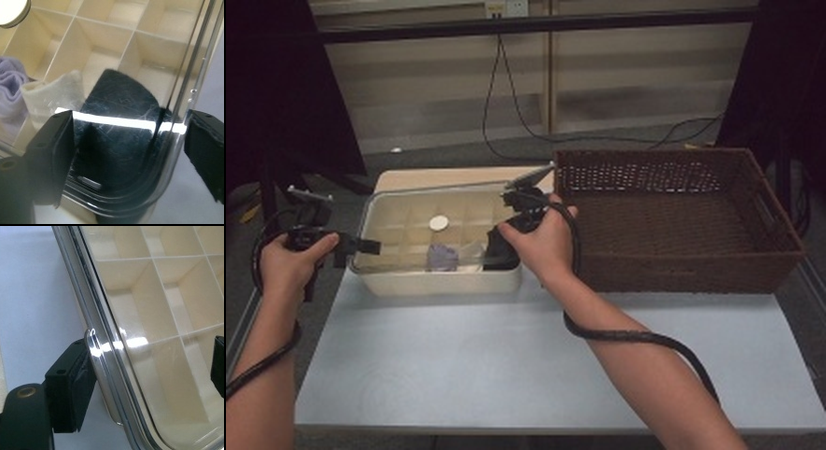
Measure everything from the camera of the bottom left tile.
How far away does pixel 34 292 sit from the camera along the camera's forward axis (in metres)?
0.173

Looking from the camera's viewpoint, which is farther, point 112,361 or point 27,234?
point 27,234

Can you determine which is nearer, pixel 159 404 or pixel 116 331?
pixel 116 331

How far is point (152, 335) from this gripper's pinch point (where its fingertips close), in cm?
6.6

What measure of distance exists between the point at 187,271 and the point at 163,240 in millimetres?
53

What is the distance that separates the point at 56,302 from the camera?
0.175 metres

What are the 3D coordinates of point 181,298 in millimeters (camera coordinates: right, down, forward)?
(75, -43, 210)

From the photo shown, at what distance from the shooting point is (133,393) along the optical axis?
0.242ft

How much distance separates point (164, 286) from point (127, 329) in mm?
67

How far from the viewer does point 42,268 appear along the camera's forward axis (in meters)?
0.179

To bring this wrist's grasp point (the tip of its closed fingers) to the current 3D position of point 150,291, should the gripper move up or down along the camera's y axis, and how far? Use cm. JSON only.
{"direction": "up", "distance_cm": 4.5}

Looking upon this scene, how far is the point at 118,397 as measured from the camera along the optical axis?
0.075 metres

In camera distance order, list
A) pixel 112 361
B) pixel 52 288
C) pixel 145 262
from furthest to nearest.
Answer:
pixel 52 288 → pixel 145 262 → pixel 112 361

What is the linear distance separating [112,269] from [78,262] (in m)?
0.074

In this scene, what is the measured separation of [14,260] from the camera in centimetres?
17.4

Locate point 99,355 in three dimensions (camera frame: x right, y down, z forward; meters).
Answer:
(-0.005, 0.007, 0.078)

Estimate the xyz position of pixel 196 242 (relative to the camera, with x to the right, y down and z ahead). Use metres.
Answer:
(0.077, -0.088, 0.177)

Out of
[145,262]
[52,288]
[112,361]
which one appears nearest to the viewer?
[112,361]

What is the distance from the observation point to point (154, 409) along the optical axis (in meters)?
0.173

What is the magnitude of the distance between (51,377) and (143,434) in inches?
1.50

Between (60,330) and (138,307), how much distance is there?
0.072 m

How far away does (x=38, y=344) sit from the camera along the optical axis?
164 mm

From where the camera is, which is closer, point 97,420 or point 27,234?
point 97,420

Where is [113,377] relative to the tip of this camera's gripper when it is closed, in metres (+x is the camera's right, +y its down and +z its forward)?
(-0.022, 0.007, -0.036)

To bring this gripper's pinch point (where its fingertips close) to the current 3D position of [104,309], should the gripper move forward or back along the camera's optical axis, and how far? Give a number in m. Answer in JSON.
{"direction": "back", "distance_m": 0.033}

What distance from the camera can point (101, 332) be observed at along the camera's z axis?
0.078 meters
